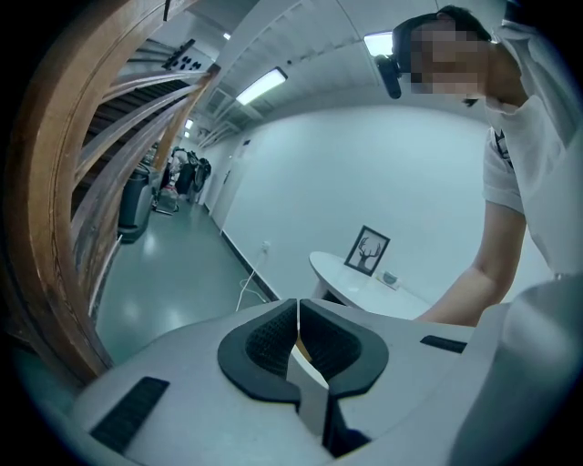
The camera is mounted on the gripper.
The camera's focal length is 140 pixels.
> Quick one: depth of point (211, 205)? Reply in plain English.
Looking through the camera, point (211, 205) is about 280.7 centimetres away.
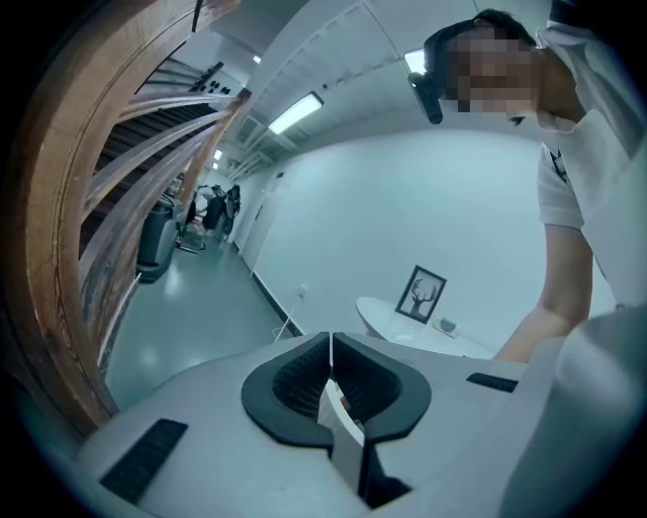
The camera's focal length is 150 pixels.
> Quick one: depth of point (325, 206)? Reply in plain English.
Looking through the camera, point (325, 206) is about 150.0 centimetres away.
